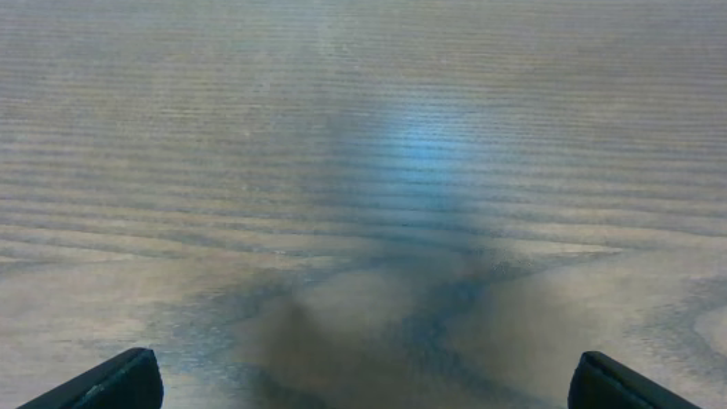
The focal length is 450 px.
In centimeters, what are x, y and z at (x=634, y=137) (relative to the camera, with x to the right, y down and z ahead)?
(14.0, -3.5, 23.2)

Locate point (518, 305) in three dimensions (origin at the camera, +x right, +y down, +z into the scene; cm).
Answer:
(6.6, 4.3, 19.0)

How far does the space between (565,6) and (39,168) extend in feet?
0.996

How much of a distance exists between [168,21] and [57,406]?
243mm

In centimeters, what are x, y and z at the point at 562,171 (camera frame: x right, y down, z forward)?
(9.8, -1.6, 22.1)

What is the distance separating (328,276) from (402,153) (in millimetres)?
72

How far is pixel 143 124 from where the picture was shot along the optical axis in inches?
8.84

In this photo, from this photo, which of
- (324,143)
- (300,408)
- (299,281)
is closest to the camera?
(300,408)

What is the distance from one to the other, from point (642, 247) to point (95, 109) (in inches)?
10.82

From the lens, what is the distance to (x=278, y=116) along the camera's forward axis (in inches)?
9.04

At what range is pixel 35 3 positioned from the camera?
0.854ft

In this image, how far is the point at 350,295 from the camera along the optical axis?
189mm

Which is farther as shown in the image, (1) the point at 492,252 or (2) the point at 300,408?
(1) the point at 492,252

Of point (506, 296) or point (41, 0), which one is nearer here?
point (506, 296)

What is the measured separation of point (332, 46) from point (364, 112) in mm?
49

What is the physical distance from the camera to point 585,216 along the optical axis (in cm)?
21.0

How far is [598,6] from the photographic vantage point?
0.275 metres

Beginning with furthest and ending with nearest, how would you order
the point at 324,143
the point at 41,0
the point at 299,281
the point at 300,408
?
the point at 41,0
the point at 324,143
the point at 299,281
the point at 300,408

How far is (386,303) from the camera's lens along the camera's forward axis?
188 mm

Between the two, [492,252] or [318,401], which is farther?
[492,252]

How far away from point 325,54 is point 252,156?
75 mm

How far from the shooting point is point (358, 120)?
230 millimetres

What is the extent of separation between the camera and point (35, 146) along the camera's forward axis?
0.710ft
